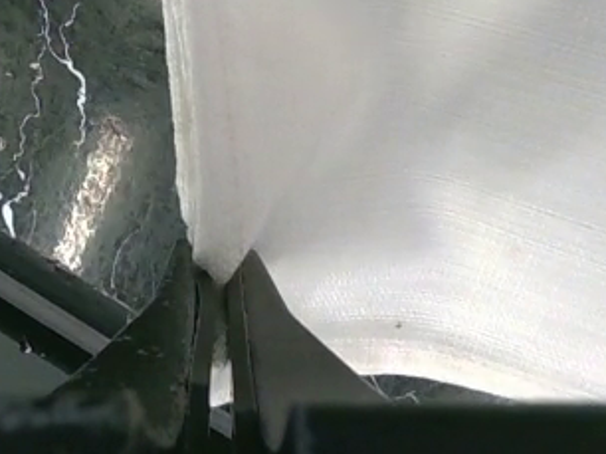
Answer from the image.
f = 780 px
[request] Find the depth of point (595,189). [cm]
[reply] Point (595,189) sits about 16.7 centimetres away.
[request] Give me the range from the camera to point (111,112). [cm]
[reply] Somewhere near 19.2 centimetres.
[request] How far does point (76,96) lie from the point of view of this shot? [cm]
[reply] It's 19.3 centimetres away.
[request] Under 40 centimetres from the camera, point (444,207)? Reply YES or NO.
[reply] YES.
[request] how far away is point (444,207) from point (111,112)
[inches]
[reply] I get 3.3 inches.
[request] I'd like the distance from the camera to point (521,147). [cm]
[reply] Point (521,147) sits about 16.5 centimetres away.
